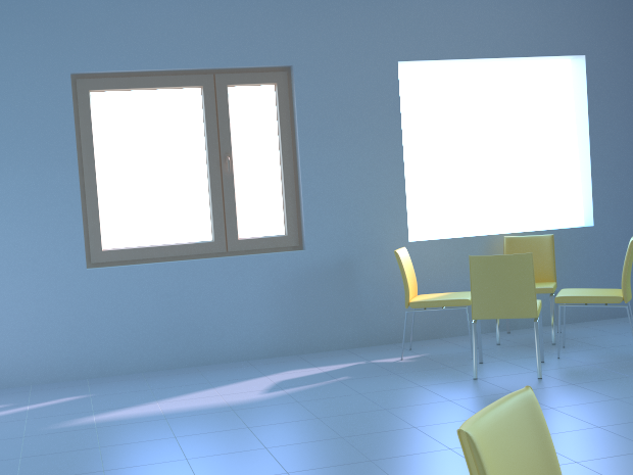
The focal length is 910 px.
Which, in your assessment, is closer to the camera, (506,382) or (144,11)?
(506,382)

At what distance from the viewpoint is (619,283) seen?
6.91 meters

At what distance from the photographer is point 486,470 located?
1.52m

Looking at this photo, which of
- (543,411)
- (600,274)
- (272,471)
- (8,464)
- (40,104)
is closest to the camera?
(272,471)

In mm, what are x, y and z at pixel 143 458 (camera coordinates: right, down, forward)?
(-760, 969, 3945)

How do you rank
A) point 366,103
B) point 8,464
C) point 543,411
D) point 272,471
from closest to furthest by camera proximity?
point 272,471 < point 8,464 < point 543,411 < point 366,103

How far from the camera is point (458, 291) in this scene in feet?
21.5

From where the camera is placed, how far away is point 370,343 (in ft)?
20.9

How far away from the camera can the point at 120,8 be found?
583 cm

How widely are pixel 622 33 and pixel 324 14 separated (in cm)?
232

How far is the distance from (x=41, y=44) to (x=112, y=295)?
1.66 meters

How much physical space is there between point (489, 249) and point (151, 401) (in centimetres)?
280

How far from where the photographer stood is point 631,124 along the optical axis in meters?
6.89

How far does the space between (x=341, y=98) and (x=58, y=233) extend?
211 cm

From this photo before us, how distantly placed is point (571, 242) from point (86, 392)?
367 centimetres

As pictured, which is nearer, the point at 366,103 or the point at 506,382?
the point at 506,382

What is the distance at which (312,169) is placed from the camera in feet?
20.4

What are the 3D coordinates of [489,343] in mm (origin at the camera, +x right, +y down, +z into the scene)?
(1176, 723, 6192)

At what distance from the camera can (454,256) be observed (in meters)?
6.53

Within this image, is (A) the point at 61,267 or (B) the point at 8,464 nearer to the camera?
(B) the point at 8,464

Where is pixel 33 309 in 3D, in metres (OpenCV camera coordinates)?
(-1.81, 0.46, 5.73)

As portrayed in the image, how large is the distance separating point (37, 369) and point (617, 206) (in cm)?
434

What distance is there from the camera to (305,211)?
6.21 meters
